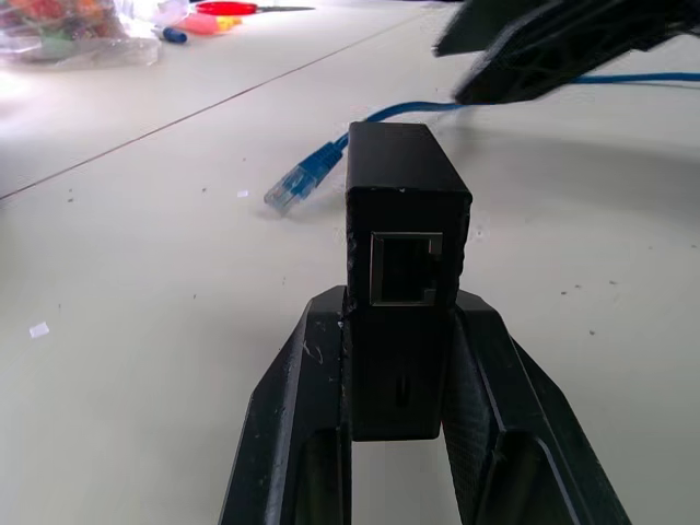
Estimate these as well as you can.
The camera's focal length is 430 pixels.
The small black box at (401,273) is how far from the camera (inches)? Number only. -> 3.0
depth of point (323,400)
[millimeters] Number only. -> 61
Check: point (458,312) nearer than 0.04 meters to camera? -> no
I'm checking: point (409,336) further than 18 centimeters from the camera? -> no
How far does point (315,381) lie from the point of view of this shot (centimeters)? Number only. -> 6.4
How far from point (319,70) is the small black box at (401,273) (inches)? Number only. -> 12.4
